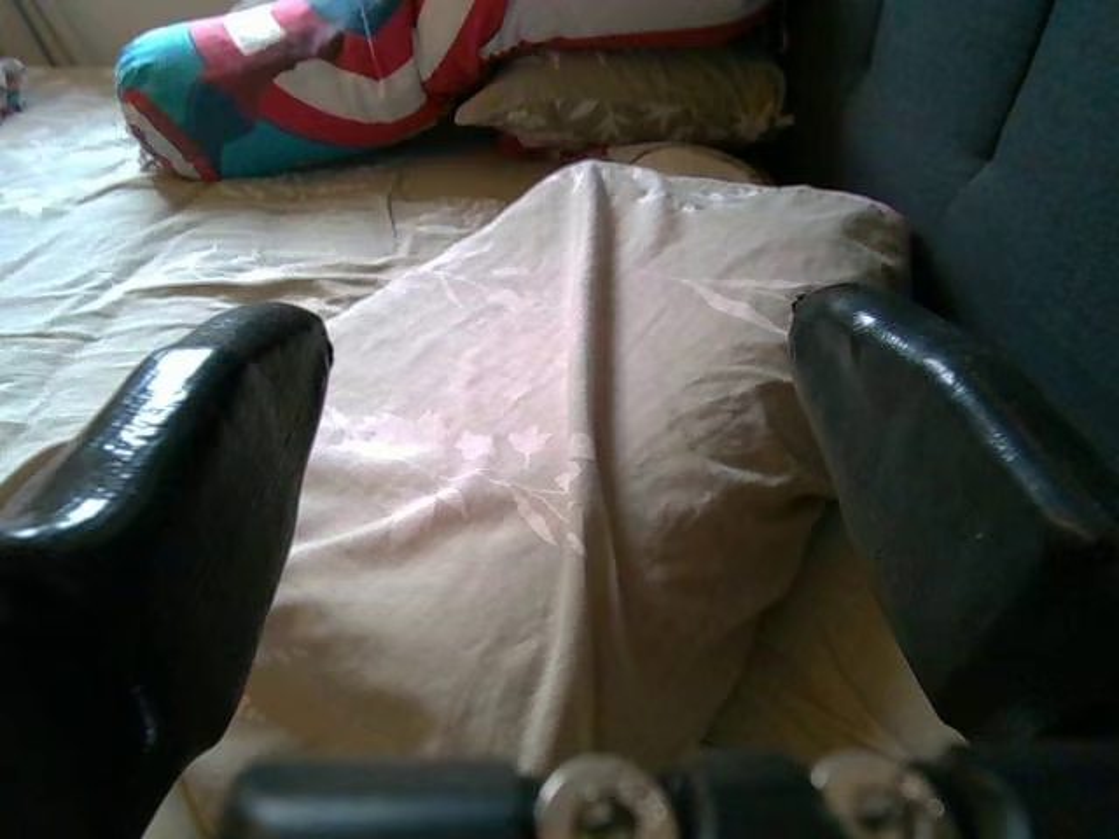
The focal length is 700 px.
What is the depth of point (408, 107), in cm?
89.5
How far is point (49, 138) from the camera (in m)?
1.073
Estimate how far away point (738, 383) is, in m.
0.409
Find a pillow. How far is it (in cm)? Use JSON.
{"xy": [721, 97], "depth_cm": 87.3}
